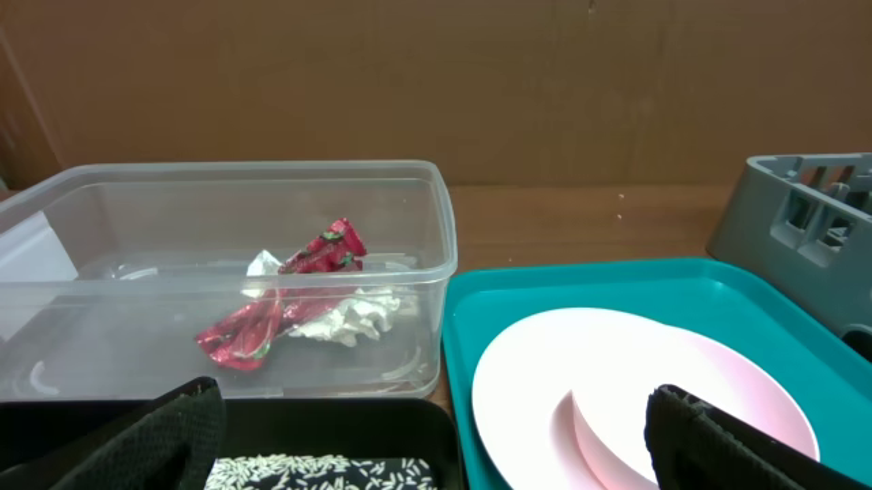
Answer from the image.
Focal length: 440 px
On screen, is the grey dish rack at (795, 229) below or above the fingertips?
above
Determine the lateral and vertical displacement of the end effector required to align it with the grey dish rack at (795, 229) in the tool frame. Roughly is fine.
31 centimeters right; 8 centimeters down
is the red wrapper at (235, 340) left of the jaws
yes
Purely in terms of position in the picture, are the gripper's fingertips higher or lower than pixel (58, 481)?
higher
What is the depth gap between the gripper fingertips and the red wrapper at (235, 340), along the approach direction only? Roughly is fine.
15 centimeters
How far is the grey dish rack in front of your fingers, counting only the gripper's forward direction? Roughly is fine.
28 centimeters
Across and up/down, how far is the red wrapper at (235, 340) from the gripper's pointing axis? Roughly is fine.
12 centimeters left; 10 centimeters down
